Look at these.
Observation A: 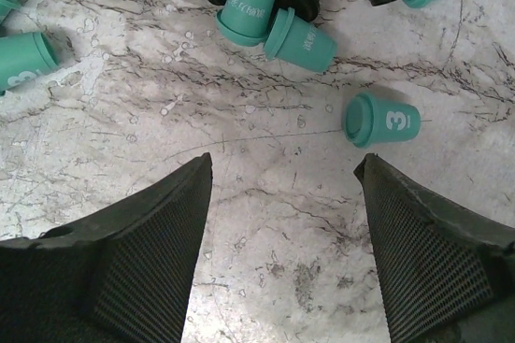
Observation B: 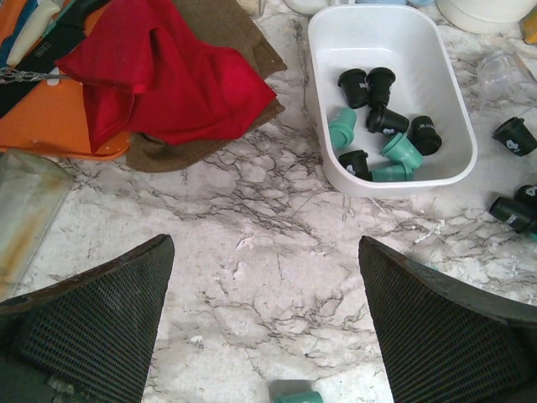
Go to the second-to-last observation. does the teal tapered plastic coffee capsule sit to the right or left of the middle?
Right
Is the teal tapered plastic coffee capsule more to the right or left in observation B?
Right
